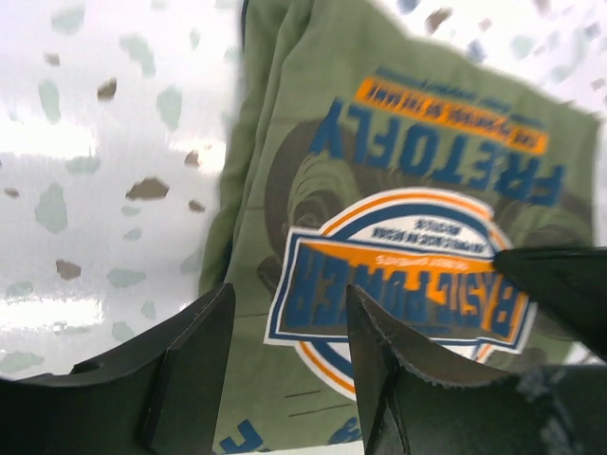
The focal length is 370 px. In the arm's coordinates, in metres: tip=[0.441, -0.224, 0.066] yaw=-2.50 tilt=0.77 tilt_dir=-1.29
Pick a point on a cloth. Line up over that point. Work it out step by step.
Cloth: pixel (416, 190)
Where the gripper would land: (264, 267)
Error right in the picture ≈ 0.086 m
Error up in the picture ≈ 0.040 m
Picture right, in the arm's axes = (cos(yaw), sin(yaw)) = (cos(-2.50), sin(-2.50)) = (-0.801, -0.598)
Picture up, in the arm's axes = (-sin(yaw), cos(yaw)) = (0.598, -0.801)
Move = error right × picture right + error up × picture up = 0.086 × (-0.801, -0.598) + 0.040 × (0.598, -0.801) = (-0.045, -0.083) m
New position = tip + move = (0.441, -0.224) + (-0.045, -0.083) = (0.396, -0.307) m
Length of the move = √((-0.045)² + (-0.083)²) = 0.094 m
Lined up already (within 0.02 m)? 0.094 ≥ 0.02, so no
